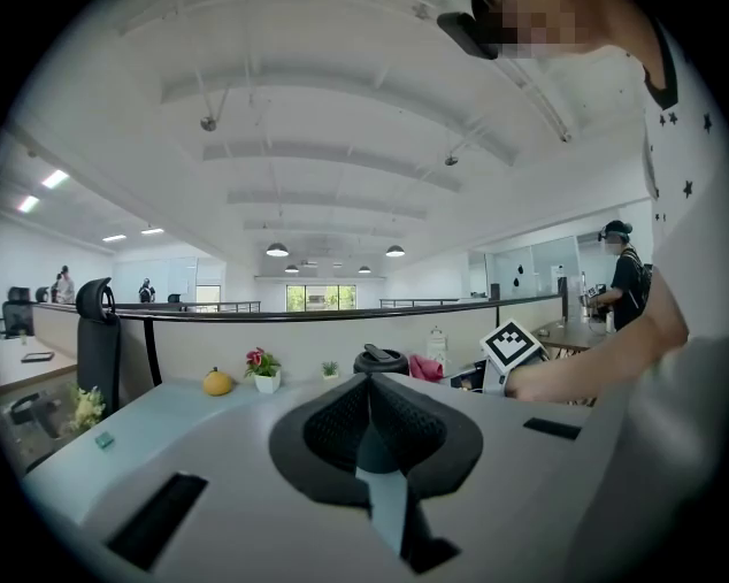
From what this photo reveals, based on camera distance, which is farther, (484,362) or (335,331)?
(335,331)

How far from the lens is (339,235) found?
551.0cm

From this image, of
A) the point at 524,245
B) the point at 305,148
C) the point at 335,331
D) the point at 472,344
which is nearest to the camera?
the point at 335,331

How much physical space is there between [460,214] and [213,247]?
5.990m

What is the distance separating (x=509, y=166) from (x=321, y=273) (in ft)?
20.127

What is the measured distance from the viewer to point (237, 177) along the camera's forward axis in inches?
109.57

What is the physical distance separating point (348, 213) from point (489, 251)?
430.0 cm

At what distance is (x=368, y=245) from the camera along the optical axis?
618.8cm

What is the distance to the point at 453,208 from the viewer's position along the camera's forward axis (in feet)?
13.208

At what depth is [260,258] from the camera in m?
5.807

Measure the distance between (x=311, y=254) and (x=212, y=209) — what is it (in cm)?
370.6

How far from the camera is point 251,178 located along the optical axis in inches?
116.22

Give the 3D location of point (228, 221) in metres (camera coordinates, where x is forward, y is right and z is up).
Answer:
(3.557, -3.437, 1.759)

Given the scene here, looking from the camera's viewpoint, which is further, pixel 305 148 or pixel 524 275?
pixel 524 275

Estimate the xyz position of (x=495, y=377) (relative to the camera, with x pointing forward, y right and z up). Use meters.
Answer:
(0.185, 0.172, -0.115)

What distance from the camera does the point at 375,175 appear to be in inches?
129.38

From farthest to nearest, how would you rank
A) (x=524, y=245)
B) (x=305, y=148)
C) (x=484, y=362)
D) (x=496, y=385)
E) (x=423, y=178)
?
(x=524, y=245) > (x=423, y=178) > (x=305, y=148) > (x=484, y=362) > (x=496, y=385)

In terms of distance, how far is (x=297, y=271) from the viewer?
6.174 metres

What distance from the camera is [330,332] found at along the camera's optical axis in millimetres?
645

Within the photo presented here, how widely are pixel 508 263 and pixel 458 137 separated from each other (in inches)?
151.24

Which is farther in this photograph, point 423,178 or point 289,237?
point 289,237

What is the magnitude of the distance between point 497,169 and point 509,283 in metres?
3.129

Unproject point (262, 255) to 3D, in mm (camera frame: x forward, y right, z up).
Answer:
(5827, -3750, 1307)
